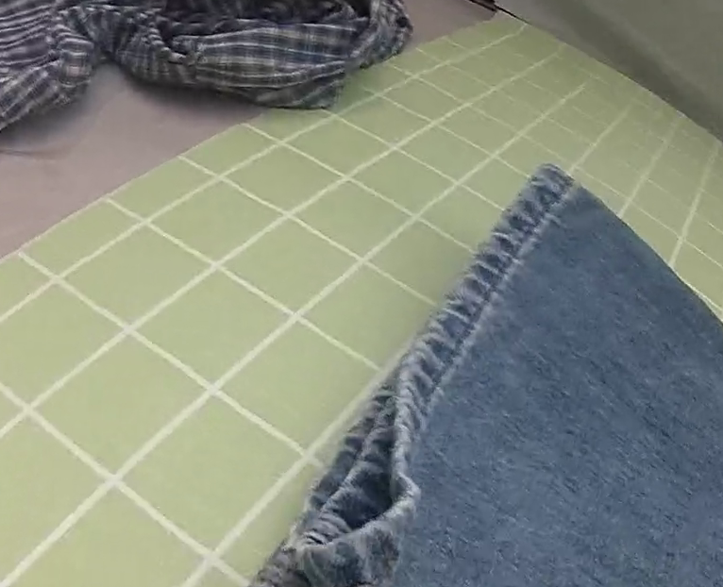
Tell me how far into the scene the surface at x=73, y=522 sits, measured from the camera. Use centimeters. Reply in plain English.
The distance from the camera to the surface at x=73, y=522 is 18.0 cm.
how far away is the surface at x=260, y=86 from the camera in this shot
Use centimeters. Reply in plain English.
The surface at x=260, y=86 lies at roughly 35.7 cm from the camera.
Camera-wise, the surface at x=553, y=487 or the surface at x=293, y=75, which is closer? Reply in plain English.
Of the surface at x=553, y=487 and the surface at x=293, y=75, the one in front from the camera's view is the surface at x=553, y=487.
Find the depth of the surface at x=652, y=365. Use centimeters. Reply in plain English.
The camera depth at the surface at x=652, y=365 is 27.5 cm.
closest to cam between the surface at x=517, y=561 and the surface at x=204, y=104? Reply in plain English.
Looking at the surface at x=517, y=561 and the surface at x=204, y=104, the camera sits closer to the surface at x=517, y=561.
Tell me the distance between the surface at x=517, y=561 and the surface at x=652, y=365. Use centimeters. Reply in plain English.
The distance of the surface at x=517, y=561 from the surface at x=652, y=365 is about 11.9 cm.
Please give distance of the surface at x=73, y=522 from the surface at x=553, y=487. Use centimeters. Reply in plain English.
From the surface at x=73, y=522 to the surface at x=553, y=487 it is 15.3 cm.
